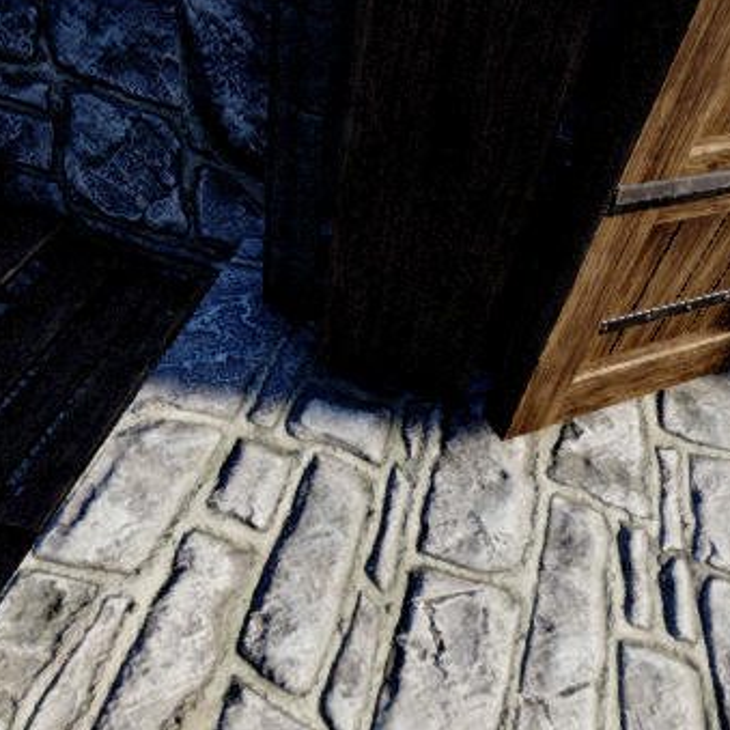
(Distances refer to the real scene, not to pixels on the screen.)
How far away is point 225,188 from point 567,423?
2.87 metres

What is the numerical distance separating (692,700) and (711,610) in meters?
0.20

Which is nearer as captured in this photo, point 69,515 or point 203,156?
point 69,515

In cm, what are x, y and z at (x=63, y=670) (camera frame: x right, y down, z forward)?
(-49, 50, 115)

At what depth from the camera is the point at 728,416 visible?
1.71 m

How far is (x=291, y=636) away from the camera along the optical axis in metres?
1.23

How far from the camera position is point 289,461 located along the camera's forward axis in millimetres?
1479

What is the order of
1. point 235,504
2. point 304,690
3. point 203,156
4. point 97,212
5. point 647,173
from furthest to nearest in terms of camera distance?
point 97,212 → point 203,156 → point 235,504 → point 304,690 → point 647,173

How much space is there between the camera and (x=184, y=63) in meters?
1.78

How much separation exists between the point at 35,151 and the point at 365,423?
11.4 feet

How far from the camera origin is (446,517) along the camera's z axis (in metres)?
1.42

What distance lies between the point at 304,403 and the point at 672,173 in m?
0.90

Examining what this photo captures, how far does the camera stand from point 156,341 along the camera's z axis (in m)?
4.08

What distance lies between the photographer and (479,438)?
1577mm

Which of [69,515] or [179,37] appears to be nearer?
[69,515]

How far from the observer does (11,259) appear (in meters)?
4.07

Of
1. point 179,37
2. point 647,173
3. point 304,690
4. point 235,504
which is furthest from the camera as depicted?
point 179,37

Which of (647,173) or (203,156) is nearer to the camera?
(647,173)

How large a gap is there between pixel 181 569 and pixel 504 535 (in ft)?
2.08

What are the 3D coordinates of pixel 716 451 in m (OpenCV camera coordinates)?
(0.85, 0.21, 1.63)

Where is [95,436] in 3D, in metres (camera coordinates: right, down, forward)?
(-1.36, 0.36, 3.59)

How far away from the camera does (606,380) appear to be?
1.55m

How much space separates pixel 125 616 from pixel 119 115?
327 centimetres
